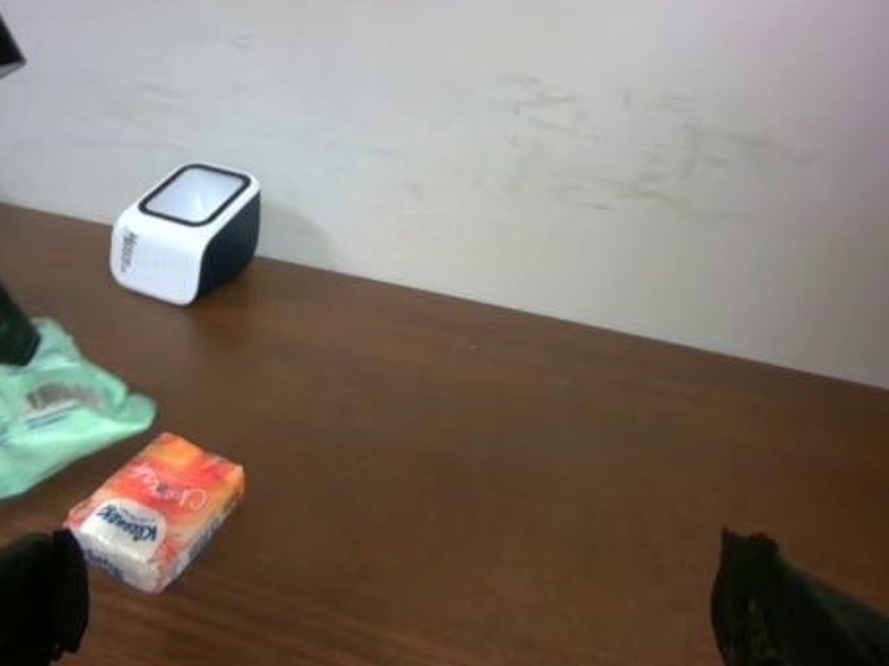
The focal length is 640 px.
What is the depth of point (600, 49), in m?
0.516
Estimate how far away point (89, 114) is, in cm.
63.0
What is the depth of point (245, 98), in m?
0.593
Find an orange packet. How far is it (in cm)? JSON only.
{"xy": [145, 522], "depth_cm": 29.2}
